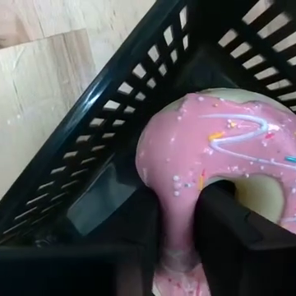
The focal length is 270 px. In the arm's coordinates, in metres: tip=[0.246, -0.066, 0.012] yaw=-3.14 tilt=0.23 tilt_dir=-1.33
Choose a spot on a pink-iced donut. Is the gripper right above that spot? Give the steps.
Pink-iced donut: at (253, 156)
Where the gripper would land: (180, 191)
Error right in the picture ≈ 0.023 m
Error up in the picture ≈ 0.018 m
Picture right, in the arm's axes = (cos(yaw), sin(yaw)) = (cos(-3.14), sin(-3.14)) = (-1.000, -0.002)
Picture up, in the arm's axes = (-sin(yaw), cos(yaw)) = (0.002, -1.000)
Move = error right · picture right + error up · picture up = 0.023 · (-1.000, -0.002) + 0.018 · (0.002, -1.000) = (-0.023, -0.018) m
Goal = tip + move = (0.246, -0.066) + (-0.023, -0.018) = (0.223, -0.084) m
Length of the move = √((-0.023)² + (-0.018)²) = 0.029 m
Lined up (within 0.02 m)? 0.029 ≥ 0.02, so no
